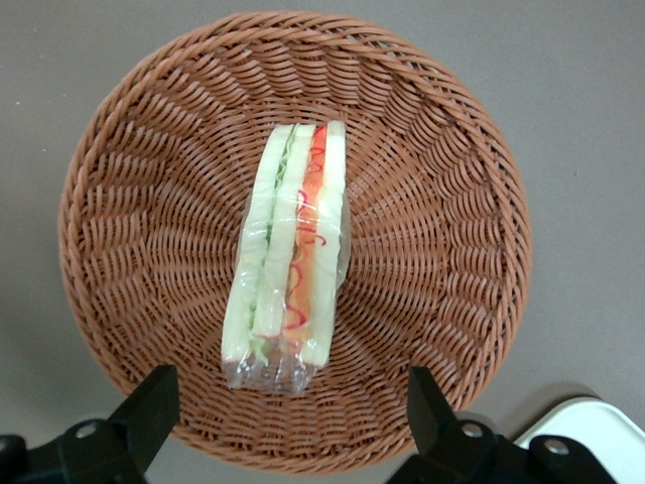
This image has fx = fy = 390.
Checking: how far is the spot at (105, 165) from my camera right now? [m] Answer: 0.243
Depth reading at the spot at (83, 51)? [m] Answer: 0.275
What's the camera depth reading for the basket seen at (442, 203)? [m] Answer: 0.272
The spot at (261, 395) is it farther from camera than the spot at (507, 73)? Answer: yes
What is the distance between the camera and the spot at (260, 201)? [m] Answer: 0.209
Find the distance between the spot at (280, 237) and the camera. [m] Answer: 0.194
